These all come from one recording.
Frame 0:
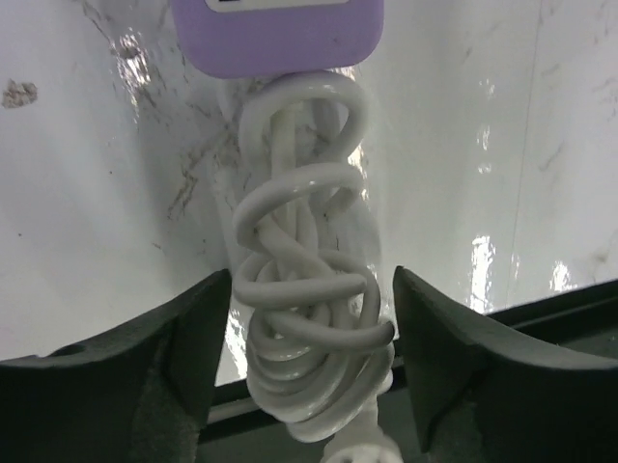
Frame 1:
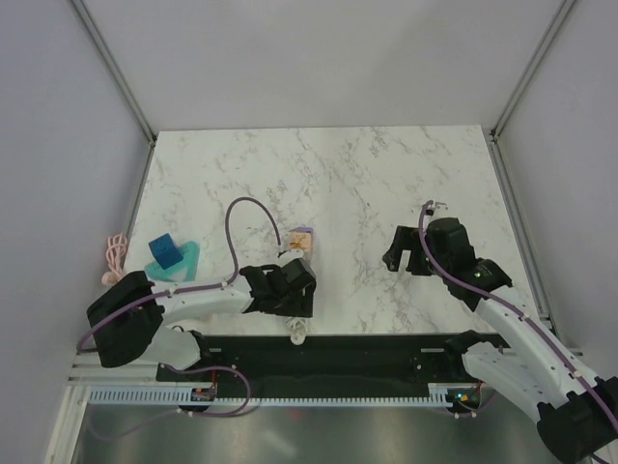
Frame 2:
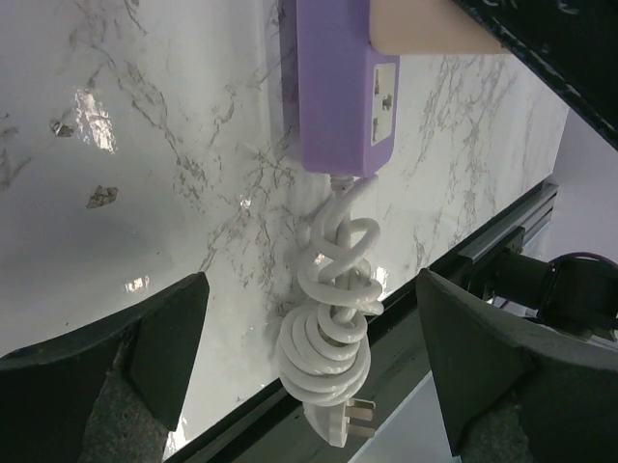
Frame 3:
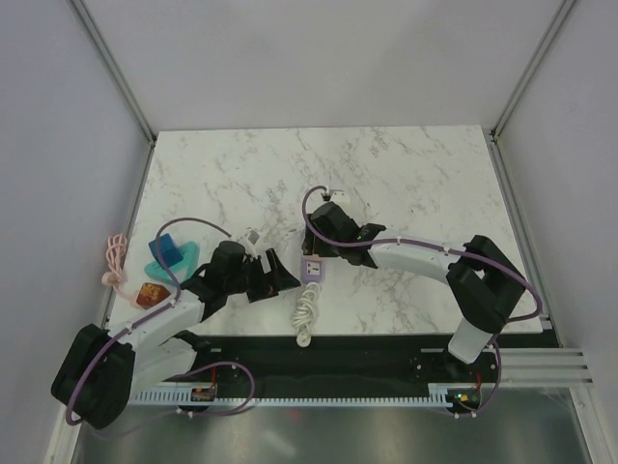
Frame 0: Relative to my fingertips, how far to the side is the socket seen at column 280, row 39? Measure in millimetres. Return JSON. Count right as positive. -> {"right_mm": -6}
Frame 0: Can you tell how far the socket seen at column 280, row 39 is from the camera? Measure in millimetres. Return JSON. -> {"answer_mm": 88}
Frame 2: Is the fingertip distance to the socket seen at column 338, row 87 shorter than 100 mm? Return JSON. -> {"answer": true}
